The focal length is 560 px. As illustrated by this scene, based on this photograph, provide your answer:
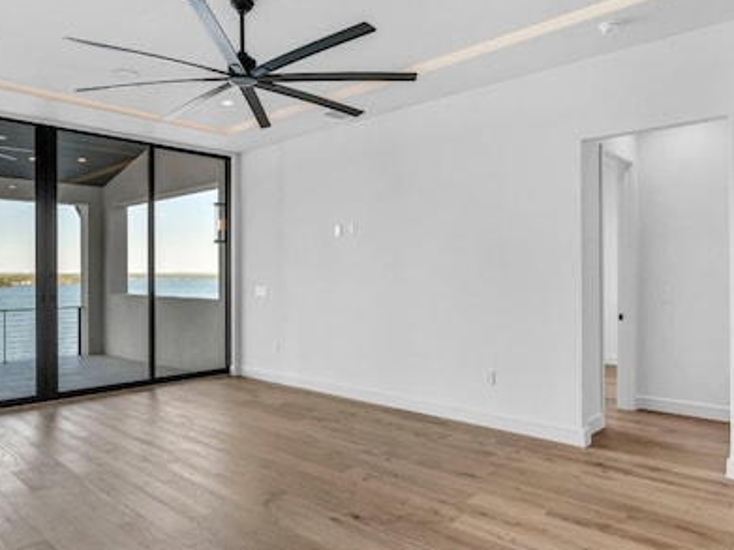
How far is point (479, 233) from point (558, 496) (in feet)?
7.44

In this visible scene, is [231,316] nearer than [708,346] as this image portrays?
No

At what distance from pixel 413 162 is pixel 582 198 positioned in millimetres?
1610

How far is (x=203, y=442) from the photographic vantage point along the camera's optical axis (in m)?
4.30

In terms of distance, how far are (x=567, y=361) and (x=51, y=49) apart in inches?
177

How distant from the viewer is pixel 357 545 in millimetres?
2738

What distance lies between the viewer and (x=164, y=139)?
6362 millimetres

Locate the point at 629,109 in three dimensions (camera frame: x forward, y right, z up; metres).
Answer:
(4.26, 1.84, 1.18)

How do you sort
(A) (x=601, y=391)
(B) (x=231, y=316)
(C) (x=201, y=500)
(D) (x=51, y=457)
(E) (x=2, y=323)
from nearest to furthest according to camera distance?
1. (C) (x=201, y=500)
2. (D) (x=51, y=457)
3. (A) (x=601, y=391)
4. (E) (x=2, y=323)
5. (B) (x=231, y=316)

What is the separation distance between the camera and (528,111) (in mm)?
4743

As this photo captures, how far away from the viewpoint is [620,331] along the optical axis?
5.71 meters

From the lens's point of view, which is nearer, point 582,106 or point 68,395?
point 582,106

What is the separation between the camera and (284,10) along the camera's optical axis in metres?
3.43

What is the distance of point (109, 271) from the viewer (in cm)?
667

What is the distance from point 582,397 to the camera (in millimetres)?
4474

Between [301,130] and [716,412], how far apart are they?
4799mm

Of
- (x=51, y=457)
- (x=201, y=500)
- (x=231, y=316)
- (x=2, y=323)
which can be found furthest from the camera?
(x=231, y=316)

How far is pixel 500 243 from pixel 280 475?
2613 mm

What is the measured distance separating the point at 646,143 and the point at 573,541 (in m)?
4.10

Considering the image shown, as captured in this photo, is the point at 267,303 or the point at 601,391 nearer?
the point at 601,391

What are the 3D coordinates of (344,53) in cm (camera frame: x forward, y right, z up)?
(421, -19, 165)

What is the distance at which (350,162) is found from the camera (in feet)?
19.8

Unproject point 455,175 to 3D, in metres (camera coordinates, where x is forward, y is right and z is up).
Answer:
(5.17, 0.76, 0.89)
